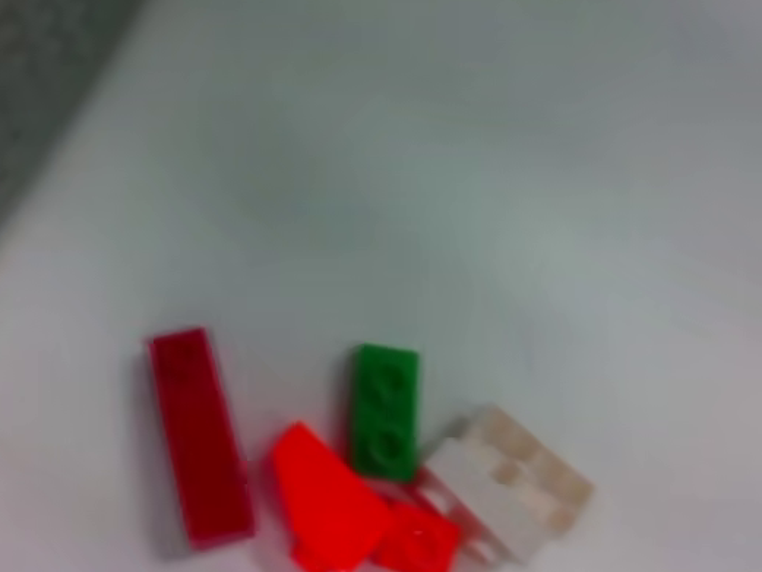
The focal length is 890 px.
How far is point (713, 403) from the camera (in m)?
0.229
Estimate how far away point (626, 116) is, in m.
0.248
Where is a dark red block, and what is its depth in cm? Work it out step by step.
Pixel: (198, 454)
Opposite edges: (178, 332), (224, 544)
Span in the image = sqrt((224 - 178)^2 + (544 - 332)^2) = 217 px
Real span: about 4.9 cm
Distance from the camera = focal length * real span / span in the image = 890 * 4.9 / 217 = 20.1 cm
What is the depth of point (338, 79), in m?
0.242
